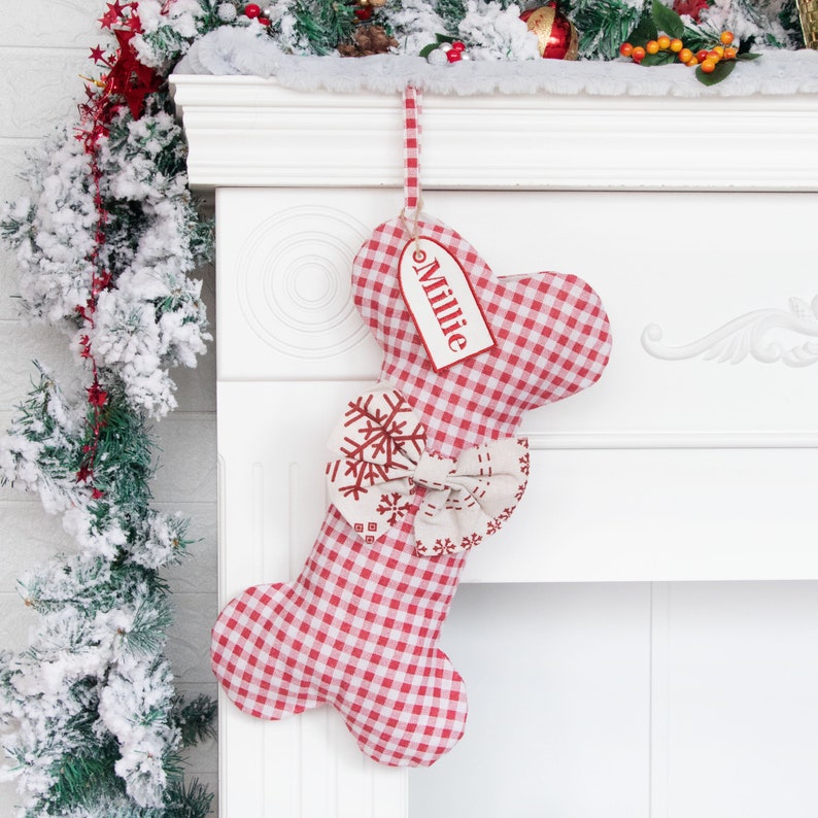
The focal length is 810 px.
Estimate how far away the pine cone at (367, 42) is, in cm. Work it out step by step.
Endpoints: (337, 50), (396, 41)
Actual size ≈ 6.1 cm
Apparent size = sqrt((396 - 337)^2 + (50 - 41)^2) = 60 px
Depth = focal length * actual size / apparent size = 810 * 6.1 / 60 = 82.3 cm
